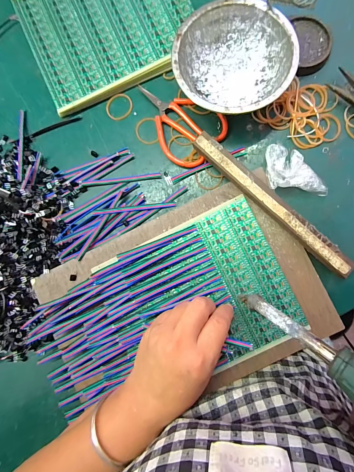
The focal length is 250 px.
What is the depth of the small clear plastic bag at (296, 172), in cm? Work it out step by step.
Opposite edges: (270, 186), (326, 186)
Physical span ~ 6.2 cm
Span in pixels = 326 - 270 = 56 px
Depth = focal length * physical span / span in pixels = 250 * 6.2 / 56 = 27.7 cm
